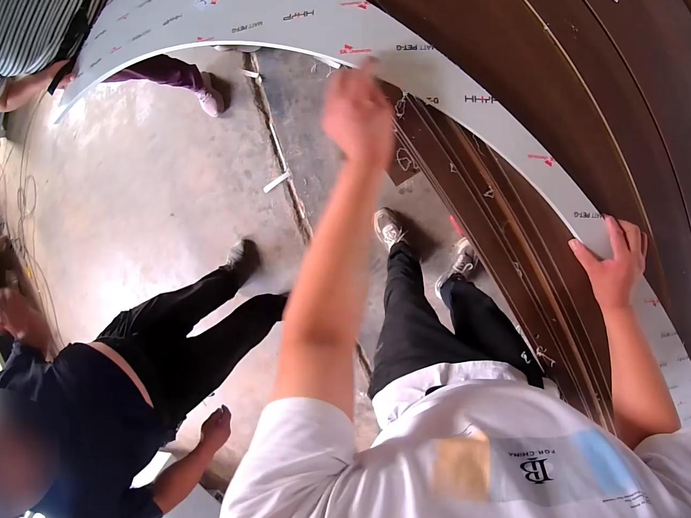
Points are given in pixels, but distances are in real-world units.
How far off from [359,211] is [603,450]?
389 millimetres

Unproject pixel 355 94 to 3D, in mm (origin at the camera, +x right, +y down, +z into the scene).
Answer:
(7, -205, 378)

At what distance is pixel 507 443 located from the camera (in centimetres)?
26.5

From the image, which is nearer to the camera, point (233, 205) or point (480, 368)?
point (480, 368)

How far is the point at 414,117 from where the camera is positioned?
19.83 inches

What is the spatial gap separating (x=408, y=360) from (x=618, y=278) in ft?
1.361

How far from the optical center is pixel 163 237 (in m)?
1.573

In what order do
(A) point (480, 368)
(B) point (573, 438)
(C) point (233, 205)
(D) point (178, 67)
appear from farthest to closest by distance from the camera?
(C) point (233, 205) > (D) point (178, 67) > (A) point (480, 368) > (B) point (573, 438)

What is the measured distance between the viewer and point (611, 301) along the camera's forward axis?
0.367 metres

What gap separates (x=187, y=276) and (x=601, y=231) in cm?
178.3

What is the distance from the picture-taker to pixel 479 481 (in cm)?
20.3

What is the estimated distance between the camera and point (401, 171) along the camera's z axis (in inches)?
24.48

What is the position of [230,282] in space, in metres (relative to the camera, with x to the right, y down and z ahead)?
(-0.548, 0.110, 1.497)

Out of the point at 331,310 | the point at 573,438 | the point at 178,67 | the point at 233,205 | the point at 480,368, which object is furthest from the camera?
the point at 233,205

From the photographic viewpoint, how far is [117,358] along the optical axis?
618 millimetres

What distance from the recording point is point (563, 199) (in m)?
0.400

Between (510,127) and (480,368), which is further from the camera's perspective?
(480,368)

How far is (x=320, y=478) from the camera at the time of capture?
0.717 ft

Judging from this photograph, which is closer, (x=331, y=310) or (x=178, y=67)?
(x=331, y=310)

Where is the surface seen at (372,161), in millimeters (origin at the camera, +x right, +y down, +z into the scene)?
(32, -124, 409)

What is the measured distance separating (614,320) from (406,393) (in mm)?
381

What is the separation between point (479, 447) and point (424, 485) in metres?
0.073

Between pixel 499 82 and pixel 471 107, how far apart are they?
0.193ft
